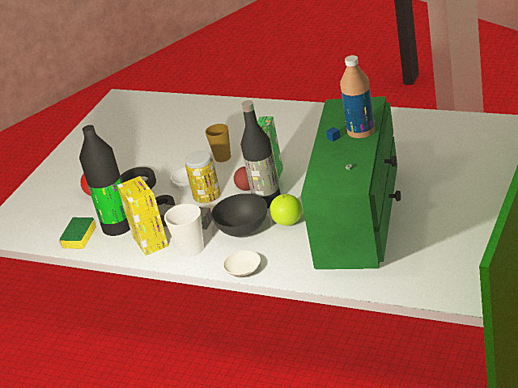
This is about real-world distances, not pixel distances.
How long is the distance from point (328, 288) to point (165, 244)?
0.477 meters

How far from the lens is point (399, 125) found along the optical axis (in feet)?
10.002

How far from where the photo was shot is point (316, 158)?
2585mm

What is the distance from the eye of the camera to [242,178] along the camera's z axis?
2.870 meters

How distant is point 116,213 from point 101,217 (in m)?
0.044

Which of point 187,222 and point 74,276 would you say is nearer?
point 187,222

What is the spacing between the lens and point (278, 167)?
292.7 cm

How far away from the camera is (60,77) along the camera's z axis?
5.526m

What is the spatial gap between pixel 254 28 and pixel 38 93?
4.044ft

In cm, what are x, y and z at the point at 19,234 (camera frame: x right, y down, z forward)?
(-65.1, 10.9, 293.1)

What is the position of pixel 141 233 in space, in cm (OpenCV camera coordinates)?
(-29.7, 9.9, 271.1)

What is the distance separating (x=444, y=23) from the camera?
4026mm

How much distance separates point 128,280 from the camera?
423.8cm

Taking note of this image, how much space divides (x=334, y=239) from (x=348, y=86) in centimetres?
36.4

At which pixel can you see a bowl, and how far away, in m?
[239, 214], 2.805 m

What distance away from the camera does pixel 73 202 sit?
3.014 metres

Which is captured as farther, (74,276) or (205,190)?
(74,276)
